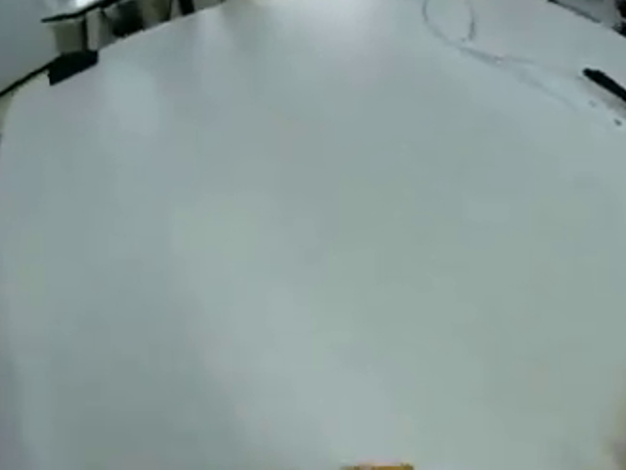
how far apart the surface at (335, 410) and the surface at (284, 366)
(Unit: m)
0.030 metres
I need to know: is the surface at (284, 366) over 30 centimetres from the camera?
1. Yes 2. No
2.
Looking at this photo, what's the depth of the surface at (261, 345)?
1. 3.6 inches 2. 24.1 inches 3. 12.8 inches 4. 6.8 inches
4.
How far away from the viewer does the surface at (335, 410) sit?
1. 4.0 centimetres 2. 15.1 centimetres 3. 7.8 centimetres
2.
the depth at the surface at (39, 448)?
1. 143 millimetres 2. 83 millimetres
1.
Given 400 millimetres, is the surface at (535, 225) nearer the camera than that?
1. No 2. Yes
2.
